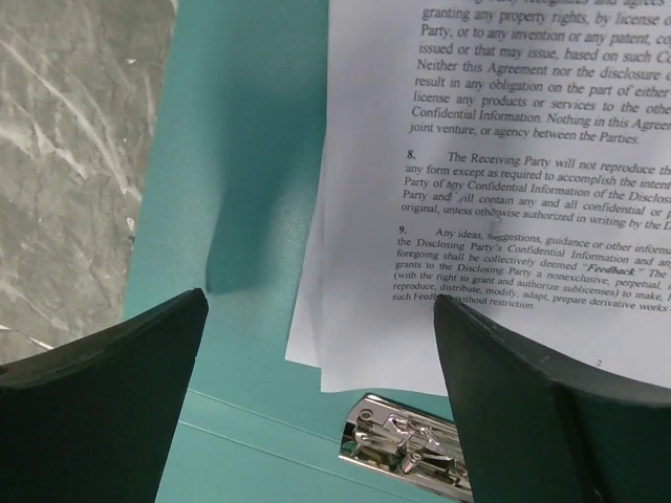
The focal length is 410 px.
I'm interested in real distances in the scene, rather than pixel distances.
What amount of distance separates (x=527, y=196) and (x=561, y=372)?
0.07 metres

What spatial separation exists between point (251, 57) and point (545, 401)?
116 millimetres

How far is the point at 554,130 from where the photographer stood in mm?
120

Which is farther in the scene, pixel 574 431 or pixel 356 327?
pixel 356 327

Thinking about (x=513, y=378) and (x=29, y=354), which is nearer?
(x=513, y=378)

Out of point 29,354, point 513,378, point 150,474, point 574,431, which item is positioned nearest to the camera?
point 574,431

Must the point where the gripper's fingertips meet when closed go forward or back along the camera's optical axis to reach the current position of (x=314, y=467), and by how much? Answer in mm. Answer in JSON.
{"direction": "forward", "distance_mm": 48}

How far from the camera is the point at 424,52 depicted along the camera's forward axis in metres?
0.12

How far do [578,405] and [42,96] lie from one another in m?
0.17

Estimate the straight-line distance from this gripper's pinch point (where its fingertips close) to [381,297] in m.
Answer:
0.02

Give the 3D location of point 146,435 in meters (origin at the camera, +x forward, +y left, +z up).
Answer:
(0.105, 0.048, -0.047)

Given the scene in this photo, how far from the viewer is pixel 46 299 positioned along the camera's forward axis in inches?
6.70

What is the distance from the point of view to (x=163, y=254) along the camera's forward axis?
15.4 centimetres

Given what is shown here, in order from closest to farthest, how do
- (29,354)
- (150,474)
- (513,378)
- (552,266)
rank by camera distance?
(513,378), (150,474), (552,266), (29,354)

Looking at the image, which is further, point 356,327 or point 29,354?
point 29,354

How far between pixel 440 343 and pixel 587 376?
6.6cm

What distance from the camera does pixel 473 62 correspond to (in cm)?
11.5

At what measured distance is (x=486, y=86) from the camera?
11.7 centimetres

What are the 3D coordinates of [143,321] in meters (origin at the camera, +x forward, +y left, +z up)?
(0.110, 0.052, -0.018)

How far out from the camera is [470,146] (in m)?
0.12

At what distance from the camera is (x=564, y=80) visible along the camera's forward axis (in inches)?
4.52

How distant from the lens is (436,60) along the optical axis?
11.6cm

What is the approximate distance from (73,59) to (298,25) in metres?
0.07

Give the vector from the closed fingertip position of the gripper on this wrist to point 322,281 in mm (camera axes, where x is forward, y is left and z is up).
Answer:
(2, -2, 8)

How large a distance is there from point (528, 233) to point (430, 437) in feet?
0.33

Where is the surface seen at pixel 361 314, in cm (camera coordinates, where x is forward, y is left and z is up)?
(15.6, -1.0, -2.3)

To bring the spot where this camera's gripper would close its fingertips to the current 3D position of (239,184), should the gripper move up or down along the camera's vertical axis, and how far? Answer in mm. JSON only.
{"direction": "up", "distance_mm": 41}
